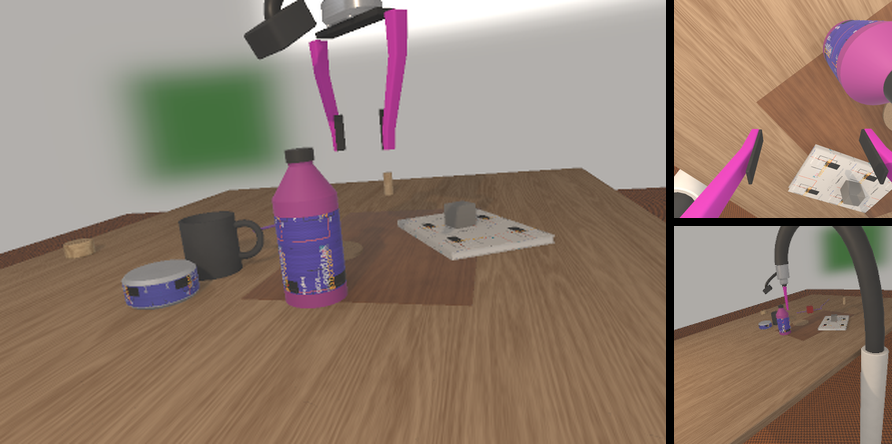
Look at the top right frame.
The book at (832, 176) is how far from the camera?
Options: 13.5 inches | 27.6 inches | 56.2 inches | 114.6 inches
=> 13.5 inches
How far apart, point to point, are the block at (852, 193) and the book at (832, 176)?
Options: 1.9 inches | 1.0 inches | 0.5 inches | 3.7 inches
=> 1.9 inches
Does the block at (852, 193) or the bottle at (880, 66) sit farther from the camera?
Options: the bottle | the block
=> the block
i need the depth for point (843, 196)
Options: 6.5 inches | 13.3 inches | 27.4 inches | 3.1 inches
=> 13.3 inches
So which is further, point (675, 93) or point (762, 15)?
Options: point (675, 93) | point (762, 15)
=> point (675, 93)
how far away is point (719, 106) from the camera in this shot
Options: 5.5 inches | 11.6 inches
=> 11.6 inches
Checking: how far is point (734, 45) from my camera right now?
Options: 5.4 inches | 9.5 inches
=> 9.5 inches
